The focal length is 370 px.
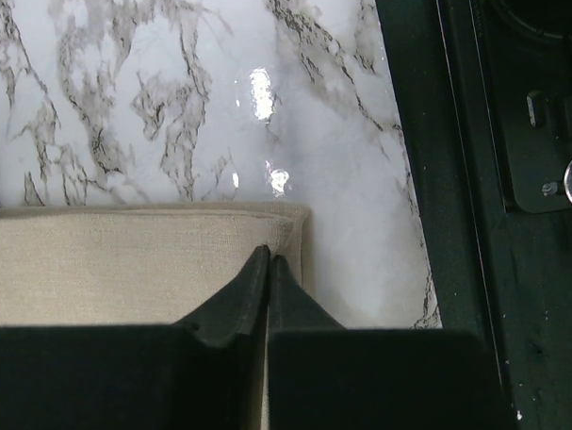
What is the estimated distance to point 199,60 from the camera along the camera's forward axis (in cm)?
19.1

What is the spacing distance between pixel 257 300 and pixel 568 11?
0.162 metres

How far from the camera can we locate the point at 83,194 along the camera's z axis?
0.207 meters

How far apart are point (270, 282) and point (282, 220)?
0.073 metres

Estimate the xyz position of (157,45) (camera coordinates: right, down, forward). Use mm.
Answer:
(-68, -89, 195)

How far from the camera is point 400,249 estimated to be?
0.178 m

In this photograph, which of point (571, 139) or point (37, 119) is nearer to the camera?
point (571, 139)

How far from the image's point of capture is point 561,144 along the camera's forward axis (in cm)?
15.6

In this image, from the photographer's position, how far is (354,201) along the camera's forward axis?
7.10 inches

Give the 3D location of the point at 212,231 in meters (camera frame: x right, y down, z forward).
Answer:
(-0.037, 0.008, 0.186)

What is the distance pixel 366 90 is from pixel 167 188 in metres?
0.113

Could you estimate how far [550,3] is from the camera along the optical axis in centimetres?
14.3

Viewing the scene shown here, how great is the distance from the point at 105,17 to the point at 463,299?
236 mm

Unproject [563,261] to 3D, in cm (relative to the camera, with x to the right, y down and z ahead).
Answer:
(12.6, 2.1, 16.4)

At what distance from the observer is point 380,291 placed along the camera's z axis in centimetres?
18.0

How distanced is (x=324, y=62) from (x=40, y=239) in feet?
0.589

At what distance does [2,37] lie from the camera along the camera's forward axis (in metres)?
0.211

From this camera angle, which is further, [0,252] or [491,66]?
[0,252]

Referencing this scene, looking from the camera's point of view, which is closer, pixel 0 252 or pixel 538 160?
pixel 538 160

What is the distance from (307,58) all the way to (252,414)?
0.159 metres

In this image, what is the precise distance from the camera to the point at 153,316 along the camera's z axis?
19.8cm
